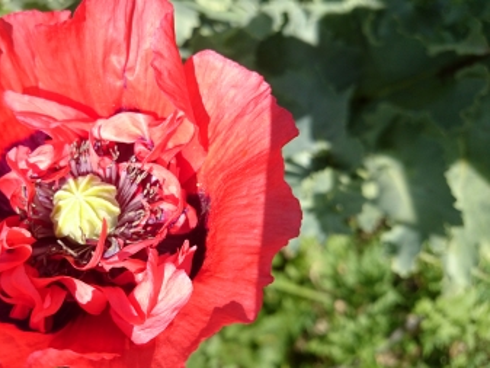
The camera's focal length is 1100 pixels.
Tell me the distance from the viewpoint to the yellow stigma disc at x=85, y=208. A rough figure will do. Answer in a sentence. From the viewpoint of this photo, the yellow stigma disc at x=85, y=208 is 0.26m away.
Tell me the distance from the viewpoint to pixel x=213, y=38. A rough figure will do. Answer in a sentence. From the viewpoint of this photo, pixel x=213, y=38 is 0.34m away.
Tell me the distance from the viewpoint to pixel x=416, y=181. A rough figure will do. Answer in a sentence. From the viewpoint of this photo, pixel x=416, y=181 is 0.35m away.
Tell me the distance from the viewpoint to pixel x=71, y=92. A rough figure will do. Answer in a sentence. From the viewpoint of this photo, pixel x=71, y=92 is 0.26m away.
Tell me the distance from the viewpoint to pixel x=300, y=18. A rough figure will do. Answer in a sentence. From the viewpoint of this photo, pixel x=300, y=18 is 0.34m away.
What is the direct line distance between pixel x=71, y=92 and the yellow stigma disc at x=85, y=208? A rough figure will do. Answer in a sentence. distance from pixel x=71, y=92 to the yellow stigma disc at x=85, y=208 is roughly 0.03m
